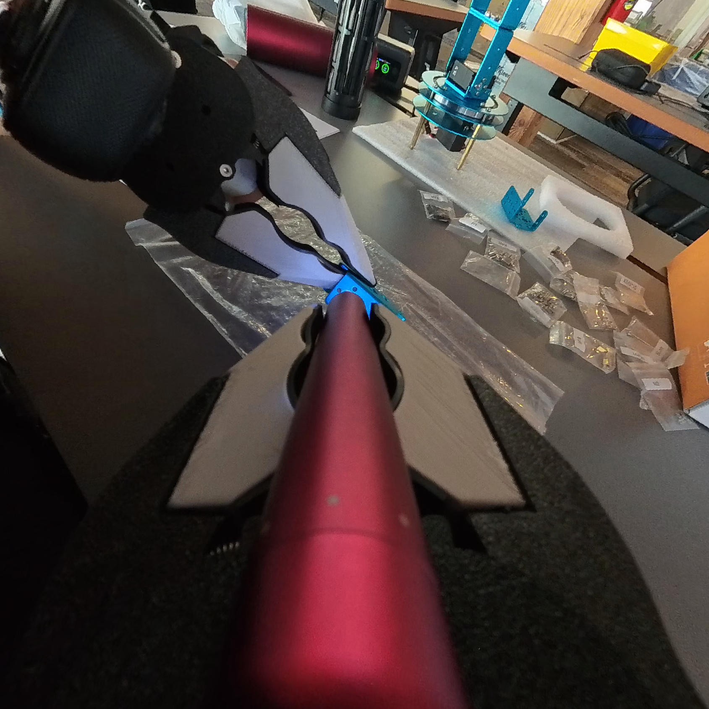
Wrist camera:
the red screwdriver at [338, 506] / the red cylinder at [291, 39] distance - 66.5 centimetres.
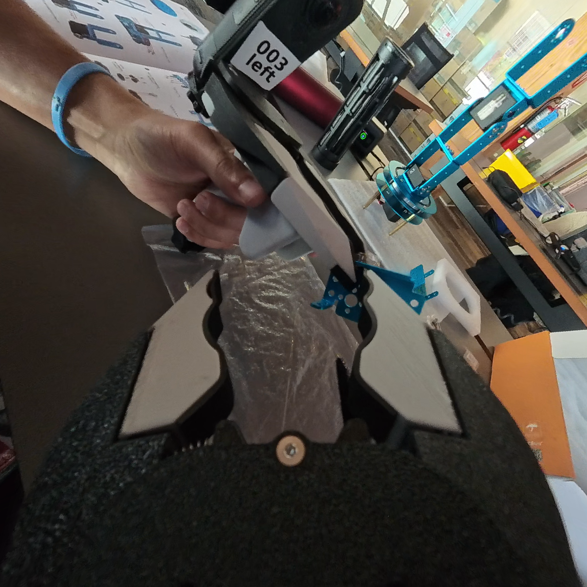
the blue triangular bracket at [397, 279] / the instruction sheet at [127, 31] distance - 46.6 centimetres.
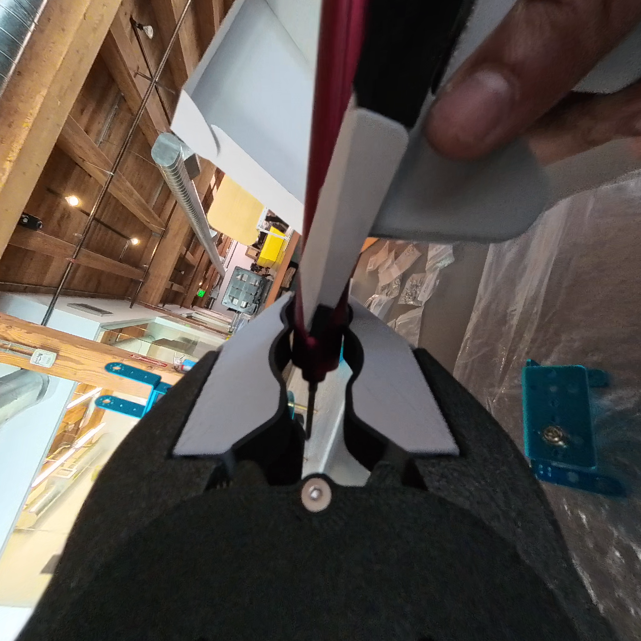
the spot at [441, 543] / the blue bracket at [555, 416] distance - 11.5 centimetres.
